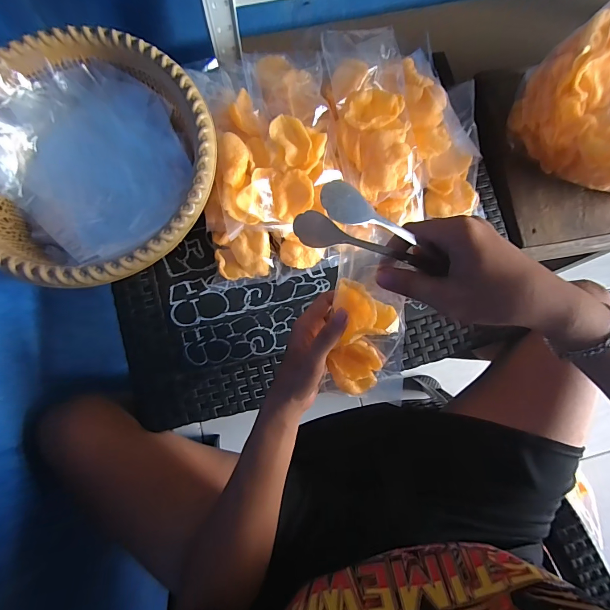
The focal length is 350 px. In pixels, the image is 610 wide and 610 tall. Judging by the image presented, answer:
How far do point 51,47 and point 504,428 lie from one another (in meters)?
0.652

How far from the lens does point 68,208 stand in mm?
407

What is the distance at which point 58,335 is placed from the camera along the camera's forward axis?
0.525 meters

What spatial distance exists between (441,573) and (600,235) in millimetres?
490

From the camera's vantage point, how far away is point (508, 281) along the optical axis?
241 millimetres

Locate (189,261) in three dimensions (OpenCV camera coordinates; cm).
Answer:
(-15.4, -5.8, 47.0)

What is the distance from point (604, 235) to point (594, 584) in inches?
17.85

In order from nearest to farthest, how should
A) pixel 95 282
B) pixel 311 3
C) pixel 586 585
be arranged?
pixel 95 282 < pixel 586 585 < pixel 311 3

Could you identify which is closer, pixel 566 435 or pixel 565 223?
pixel 566 435

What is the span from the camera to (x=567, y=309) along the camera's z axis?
0.766 feet

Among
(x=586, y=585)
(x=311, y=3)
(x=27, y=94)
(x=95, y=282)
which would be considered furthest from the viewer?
(x=311, y=3)

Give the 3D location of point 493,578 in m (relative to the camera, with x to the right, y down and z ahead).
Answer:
(0.148, 0.215, 0.278)

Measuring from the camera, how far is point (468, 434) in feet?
1.420

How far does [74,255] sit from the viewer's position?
379 mm

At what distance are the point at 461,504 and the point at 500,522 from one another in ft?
0.137

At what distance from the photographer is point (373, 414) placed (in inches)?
18.71

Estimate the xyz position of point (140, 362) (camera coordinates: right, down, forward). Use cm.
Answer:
(-21.3, 7.4, 45.7)

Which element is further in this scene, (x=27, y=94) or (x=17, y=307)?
(x=17, y=307)

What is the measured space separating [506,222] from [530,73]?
0.630ft

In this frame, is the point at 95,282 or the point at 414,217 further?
the point at 414,217

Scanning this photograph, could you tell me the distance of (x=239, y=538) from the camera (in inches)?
14.09

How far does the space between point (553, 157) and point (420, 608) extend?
524 mm

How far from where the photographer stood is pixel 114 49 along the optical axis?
370 millimetres
